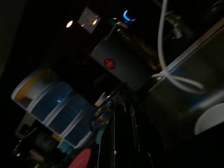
depth at pixel [83, 139] - 70.1 cm.
pixel [138, 51]–the grey canister at [121, 60] distance - 8.5 cm.
depth of the grey canister at [121, 60] - 59.1 cm.
